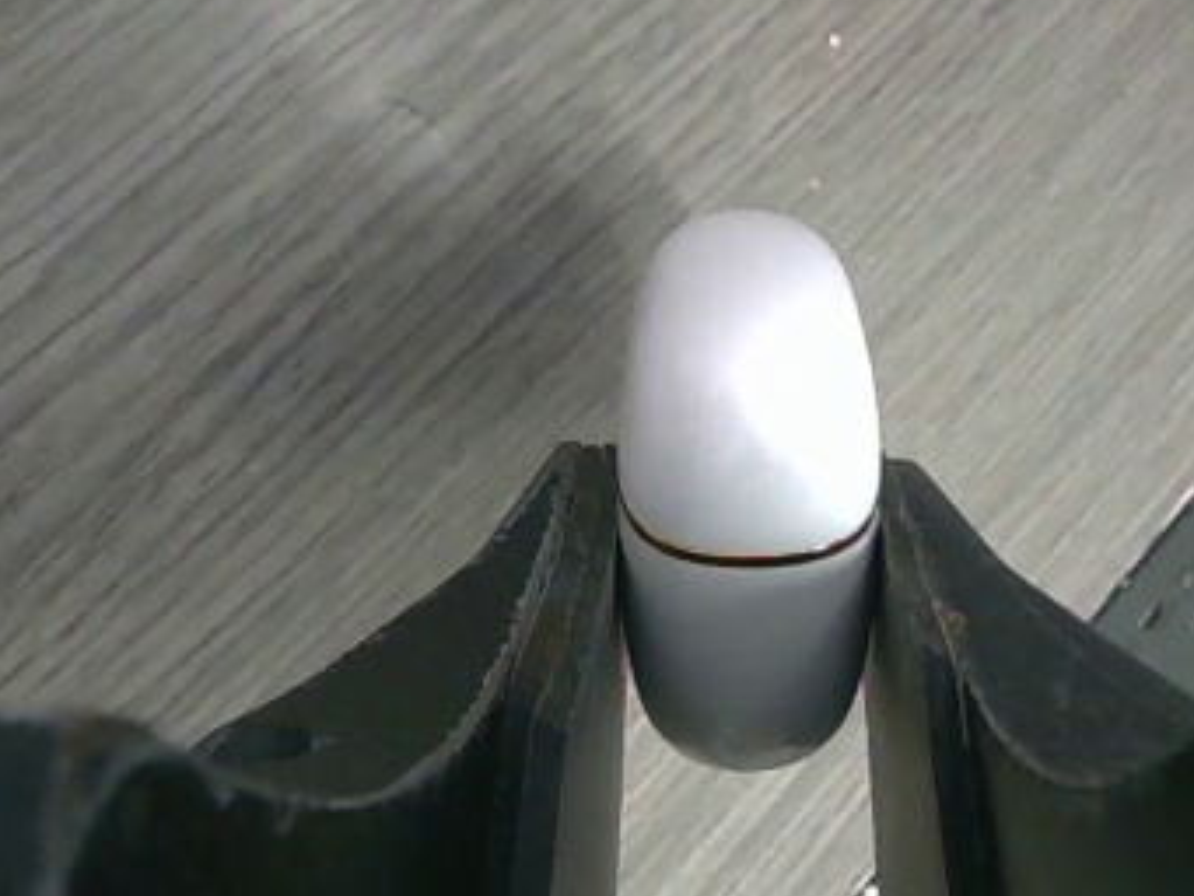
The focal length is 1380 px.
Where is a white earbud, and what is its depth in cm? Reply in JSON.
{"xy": [747, 428], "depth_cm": 11.0}
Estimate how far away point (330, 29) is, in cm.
14.1
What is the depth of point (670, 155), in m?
0.17
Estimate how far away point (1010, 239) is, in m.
0.20
